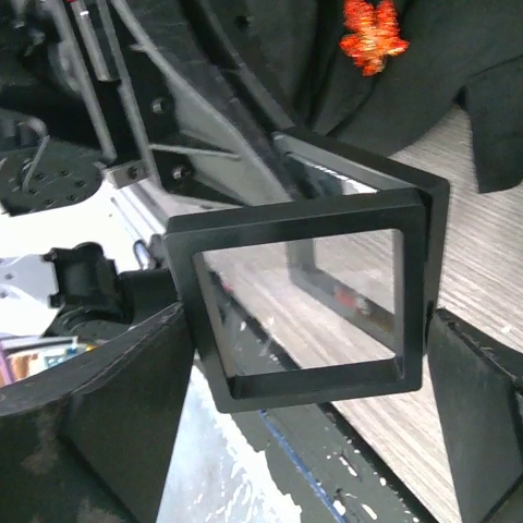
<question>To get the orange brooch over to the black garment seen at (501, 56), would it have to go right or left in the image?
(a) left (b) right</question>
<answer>b</answer>
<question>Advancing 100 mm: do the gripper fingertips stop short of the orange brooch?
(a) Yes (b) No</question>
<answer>a</answer>
